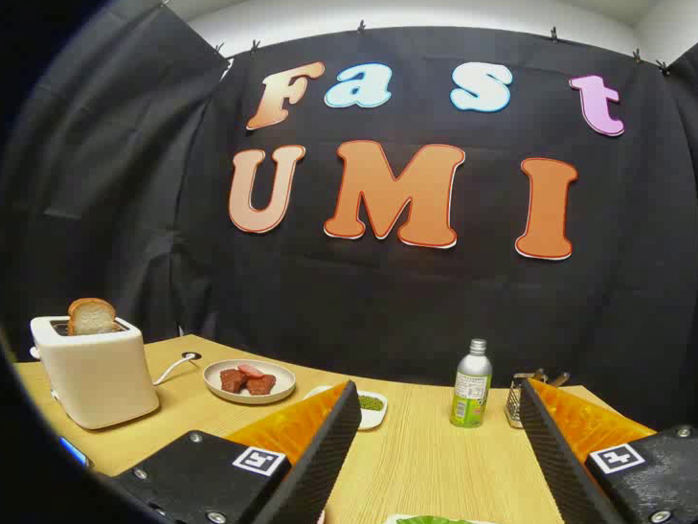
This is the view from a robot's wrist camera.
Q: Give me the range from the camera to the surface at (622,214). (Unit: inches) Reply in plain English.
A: In camera coordinates, the surface at (622,214) has a depth of 22.6 in.
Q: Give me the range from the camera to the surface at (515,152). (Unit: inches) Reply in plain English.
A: In camera coordinates, the surface at (515,152) has a depth of 27.3 in.
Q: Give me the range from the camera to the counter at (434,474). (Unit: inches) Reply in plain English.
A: In camera coordinates, the counter at (434,474) has a depth of 12.9 in.
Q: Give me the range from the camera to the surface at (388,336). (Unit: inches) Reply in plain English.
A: In camera coordinates, the surface at (388,336) has a depth of 33.0 in.
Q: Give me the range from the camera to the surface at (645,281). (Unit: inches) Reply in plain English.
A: In camera coordinates, the surface at (645,281) has a depth of 21.4 in.
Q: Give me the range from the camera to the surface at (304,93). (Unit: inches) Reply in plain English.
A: In camera coordinates, the surface at (304,93) has a depth of 38.1 in.
